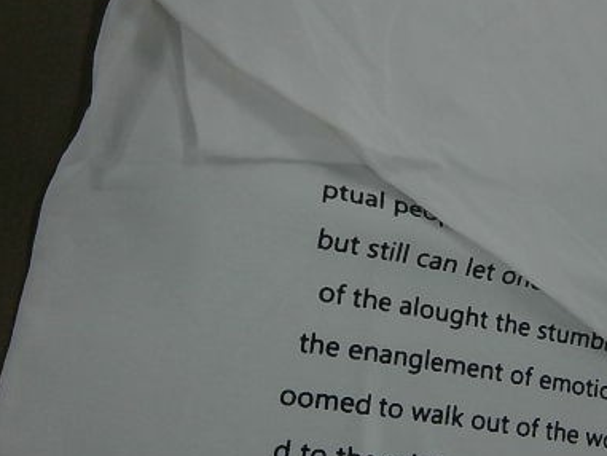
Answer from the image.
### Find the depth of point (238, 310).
About 31.1 cm.

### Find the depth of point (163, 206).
About 31.0 cm.

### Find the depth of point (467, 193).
About 33.9 cm.

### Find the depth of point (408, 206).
About 33.4 cm.

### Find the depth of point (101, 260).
About 30.3 cm.

